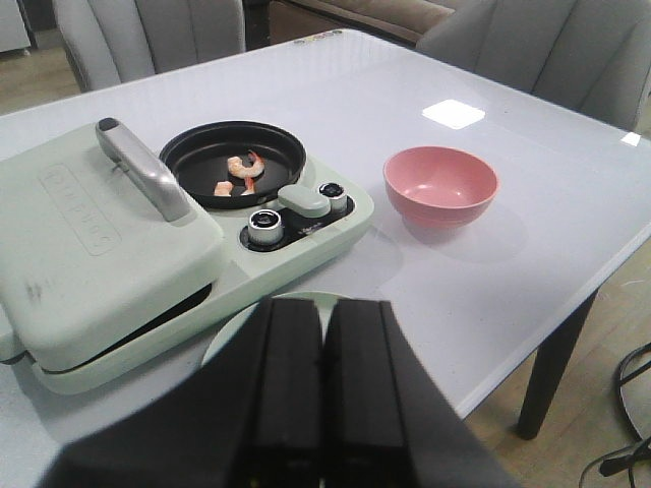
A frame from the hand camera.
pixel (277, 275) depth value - 48 centimeters
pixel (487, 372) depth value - 45 centimeters
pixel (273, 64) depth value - 101 centimeters
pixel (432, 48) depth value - 120 centimeters
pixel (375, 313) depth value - 11 centimeters
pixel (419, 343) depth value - 48 centimeters
